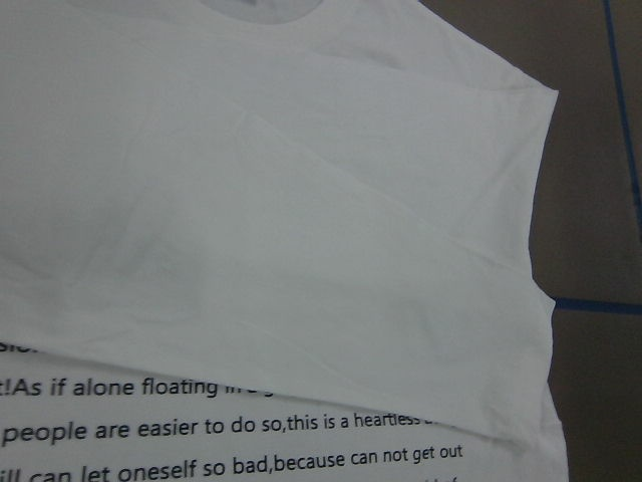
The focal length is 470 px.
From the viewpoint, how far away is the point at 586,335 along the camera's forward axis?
16.14 inches

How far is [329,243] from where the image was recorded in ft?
1.08

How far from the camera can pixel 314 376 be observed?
0.997 ft

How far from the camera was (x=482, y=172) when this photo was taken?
400mm

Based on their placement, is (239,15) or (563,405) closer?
(239,15)

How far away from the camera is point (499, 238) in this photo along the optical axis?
39.0 cm

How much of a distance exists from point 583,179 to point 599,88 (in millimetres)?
119

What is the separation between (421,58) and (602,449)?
0.36m

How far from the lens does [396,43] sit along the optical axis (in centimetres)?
39.7

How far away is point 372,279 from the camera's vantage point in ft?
1.10

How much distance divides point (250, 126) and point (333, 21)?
0.12 m

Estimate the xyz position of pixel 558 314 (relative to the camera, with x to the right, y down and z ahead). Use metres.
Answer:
(0.204, 0.061, 0.402)

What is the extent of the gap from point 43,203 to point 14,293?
0.05m

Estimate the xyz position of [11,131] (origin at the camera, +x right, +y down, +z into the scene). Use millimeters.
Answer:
(-178, -65, 267)

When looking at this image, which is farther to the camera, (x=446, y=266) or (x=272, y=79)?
(x=446, y=266)

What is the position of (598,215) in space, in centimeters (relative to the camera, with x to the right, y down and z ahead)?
(26.8, -2.7, 45.1)

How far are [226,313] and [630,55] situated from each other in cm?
55.0

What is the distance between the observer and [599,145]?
1.564ft

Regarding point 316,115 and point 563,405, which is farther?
point 563,405

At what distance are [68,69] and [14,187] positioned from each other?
8.2 centimetres

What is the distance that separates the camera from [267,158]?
0.33 metres

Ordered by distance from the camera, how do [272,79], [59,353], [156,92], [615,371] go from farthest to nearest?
1. [615,371]
2. [272,79]
3. [156,92]
4. [59,353]

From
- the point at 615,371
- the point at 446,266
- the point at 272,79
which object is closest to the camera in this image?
the point at 272,79
